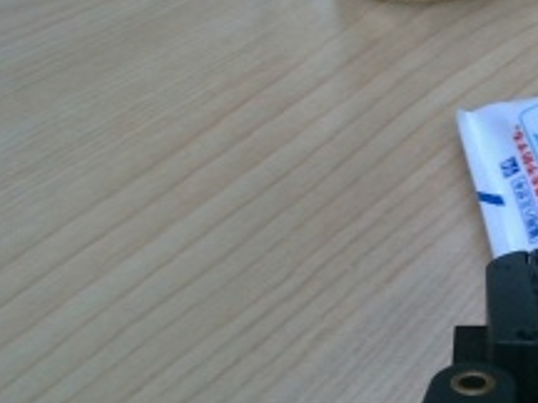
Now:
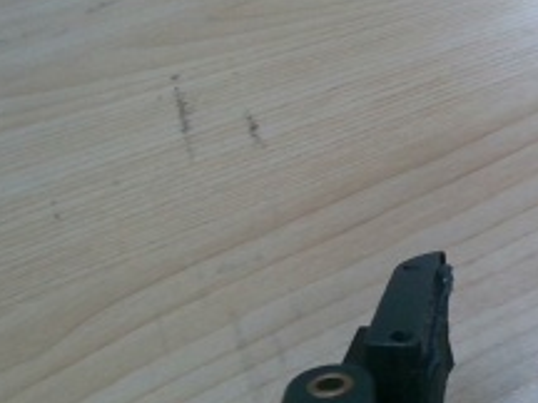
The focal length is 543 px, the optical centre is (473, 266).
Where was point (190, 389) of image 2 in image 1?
out of view
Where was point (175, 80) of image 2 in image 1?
out of view
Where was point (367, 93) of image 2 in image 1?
out of view
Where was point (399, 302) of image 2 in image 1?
on the gripper
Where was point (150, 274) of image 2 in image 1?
out of view
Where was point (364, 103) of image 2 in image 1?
out of view
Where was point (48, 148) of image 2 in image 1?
out of view
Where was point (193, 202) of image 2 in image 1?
out of view
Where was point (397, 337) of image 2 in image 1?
on the gripper
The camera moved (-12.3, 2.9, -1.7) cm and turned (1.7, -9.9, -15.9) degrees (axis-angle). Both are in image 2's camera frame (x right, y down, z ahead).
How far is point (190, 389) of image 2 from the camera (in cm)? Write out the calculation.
In image 1: out of view, so can't triangulate
Estimated depth ≈ 13.6 cm
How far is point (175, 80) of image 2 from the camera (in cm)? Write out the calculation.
In image 1: out of view, so can't triangulate
Estimated depth ≈ 18.8 cm
